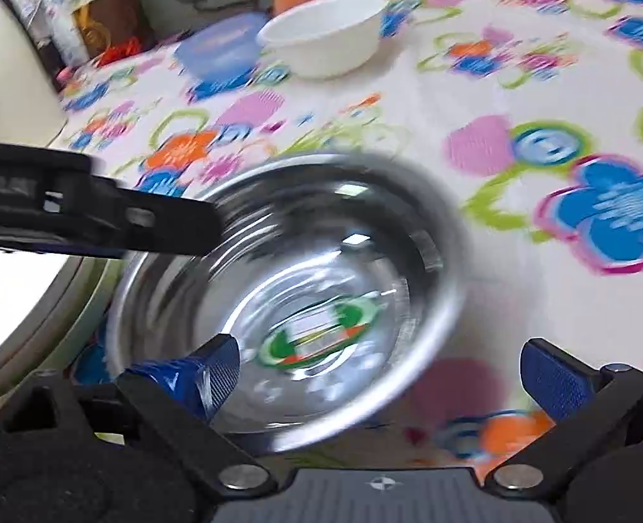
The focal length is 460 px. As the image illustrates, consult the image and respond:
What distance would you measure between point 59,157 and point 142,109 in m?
0.432

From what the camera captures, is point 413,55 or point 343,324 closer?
point 343,324

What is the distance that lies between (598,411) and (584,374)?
2.5cm

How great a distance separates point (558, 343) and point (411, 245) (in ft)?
0.251

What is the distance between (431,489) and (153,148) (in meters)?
0.409

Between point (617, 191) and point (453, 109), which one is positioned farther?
point (453, 109)

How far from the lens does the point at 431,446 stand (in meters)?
0.159

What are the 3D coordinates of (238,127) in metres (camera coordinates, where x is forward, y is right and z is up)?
(0.376, -0.071, 0.110)

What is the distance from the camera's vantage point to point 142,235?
130mm

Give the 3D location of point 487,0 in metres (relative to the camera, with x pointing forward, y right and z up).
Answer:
(0.438, 0.178, 0.288)

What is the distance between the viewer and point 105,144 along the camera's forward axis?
0.454m

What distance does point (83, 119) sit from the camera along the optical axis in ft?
1.806

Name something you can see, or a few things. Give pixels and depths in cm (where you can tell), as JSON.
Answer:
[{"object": "plate", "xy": [21, 306]}, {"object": "steel bowl", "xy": [291, 294], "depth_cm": 17.2}]

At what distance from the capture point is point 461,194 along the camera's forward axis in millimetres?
242

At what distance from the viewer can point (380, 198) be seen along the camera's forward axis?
6.29 inches

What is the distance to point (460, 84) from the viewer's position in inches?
12.72

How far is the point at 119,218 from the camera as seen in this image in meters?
0.121

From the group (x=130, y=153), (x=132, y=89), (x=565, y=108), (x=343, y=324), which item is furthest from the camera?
(x=132, y=89)
